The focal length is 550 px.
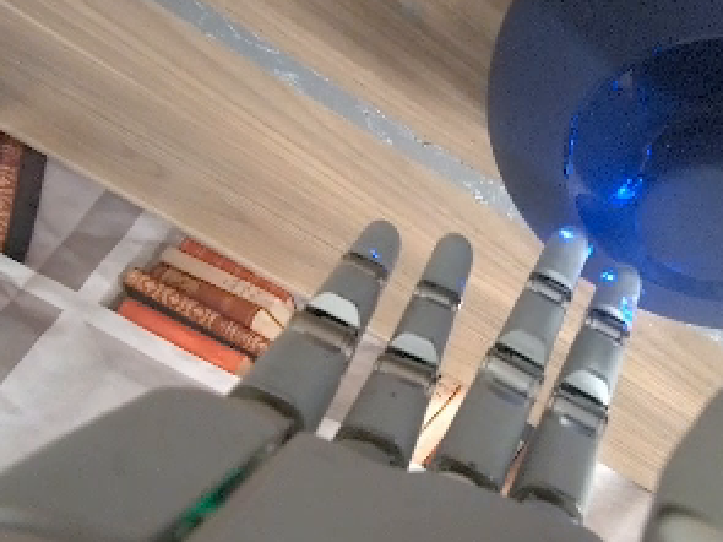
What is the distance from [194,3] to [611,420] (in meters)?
0.371

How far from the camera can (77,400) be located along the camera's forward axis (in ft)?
1.601

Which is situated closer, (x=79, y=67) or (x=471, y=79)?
(x=471, y=79)

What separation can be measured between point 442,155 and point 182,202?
26.4cm

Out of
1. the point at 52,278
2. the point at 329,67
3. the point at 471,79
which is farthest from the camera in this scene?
the point at 52,278

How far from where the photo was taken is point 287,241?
1.457 ft

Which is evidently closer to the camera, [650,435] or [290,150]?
[290,150]

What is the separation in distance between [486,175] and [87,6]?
22.6 centimetres

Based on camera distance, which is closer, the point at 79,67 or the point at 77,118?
the point at 79,67

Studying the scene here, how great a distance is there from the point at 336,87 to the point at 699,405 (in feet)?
0.959

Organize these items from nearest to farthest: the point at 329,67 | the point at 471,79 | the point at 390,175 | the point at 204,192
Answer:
1. the point at 471,79
2. the point at 329,67
3. the point at 390,175
4. the point at 204,192

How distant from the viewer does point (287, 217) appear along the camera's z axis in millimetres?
417

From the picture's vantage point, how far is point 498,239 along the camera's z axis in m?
0.310

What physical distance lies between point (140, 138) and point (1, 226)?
19.3 centimetres

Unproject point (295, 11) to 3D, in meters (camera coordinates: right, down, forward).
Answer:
(-0.025, -0.104, 0.270)

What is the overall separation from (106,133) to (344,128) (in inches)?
8.59

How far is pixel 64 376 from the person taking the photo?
495mm

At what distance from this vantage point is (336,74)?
0.284 m

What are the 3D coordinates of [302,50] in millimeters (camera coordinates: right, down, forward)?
(-23, -94, 286)

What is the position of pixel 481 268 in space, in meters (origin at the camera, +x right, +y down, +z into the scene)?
(0.076, -0.002, 0.340)

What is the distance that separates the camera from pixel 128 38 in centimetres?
35.2

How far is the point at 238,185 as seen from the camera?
16.35 inches

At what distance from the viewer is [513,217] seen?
290 millimetres
